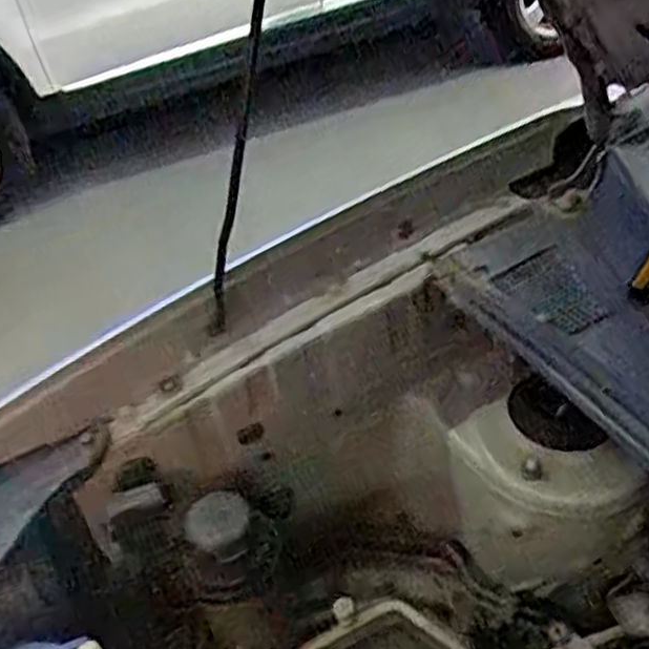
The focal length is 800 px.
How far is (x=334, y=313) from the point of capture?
70.0cm

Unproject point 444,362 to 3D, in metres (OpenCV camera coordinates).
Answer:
(0.113, 0.036, 0.748)

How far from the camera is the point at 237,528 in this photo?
634 millimetres

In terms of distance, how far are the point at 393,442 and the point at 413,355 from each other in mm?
92

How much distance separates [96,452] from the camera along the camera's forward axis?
63.9cm

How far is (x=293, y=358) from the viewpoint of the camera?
0.69 meters

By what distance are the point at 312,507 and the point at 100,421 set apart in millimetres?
216

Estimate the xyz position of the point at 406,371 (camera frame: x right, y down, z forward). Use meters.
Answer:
(0.077, 0.044, 0.743)

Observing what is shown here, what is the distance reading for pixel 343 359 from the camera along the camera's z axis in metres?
0.71

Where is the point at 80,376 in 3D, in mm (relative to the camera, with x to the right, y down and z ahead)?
(-194, 41, 645)

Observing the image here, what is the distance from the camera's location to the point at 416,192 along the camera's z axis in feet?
2.44

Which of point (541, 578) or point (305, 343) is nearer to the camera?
point (305, 343)

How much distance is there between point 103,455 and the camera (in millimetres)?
638

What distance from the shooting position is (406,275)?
0.72 m

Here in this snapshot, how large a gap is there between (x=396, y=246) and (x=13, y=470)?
383mm

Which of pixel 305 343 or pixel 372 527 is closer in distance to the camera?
pixel 305 343

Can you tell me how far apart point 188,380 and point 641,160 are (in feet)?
1.53

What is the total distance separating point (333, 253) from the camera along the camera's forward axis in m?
0.72

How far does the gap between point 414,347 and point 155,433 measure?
0.798 feet

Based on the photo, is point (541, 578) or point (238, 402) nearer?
point (238, 402)

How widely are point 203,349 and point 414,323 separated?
19.0cm
